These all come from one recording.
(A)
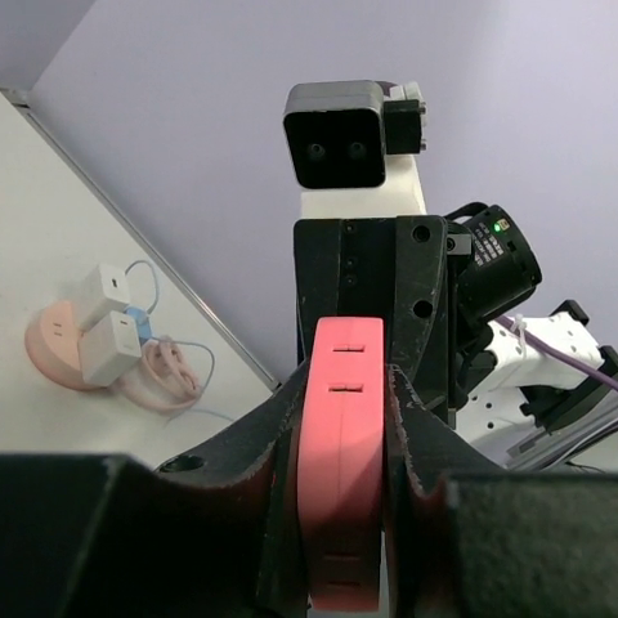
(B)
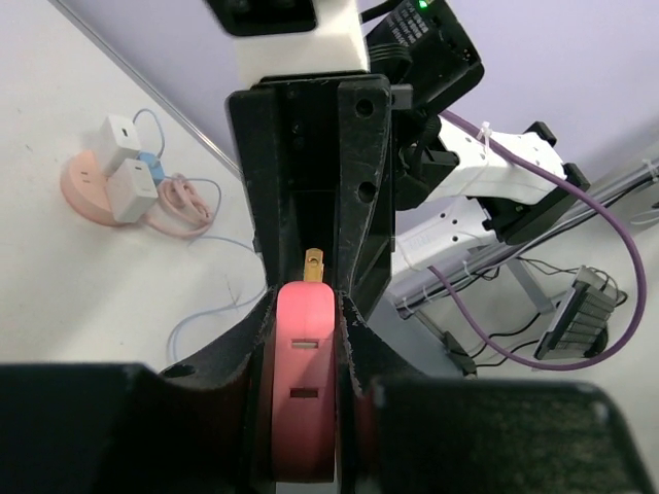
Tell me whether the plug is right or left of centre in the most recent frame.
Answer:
left
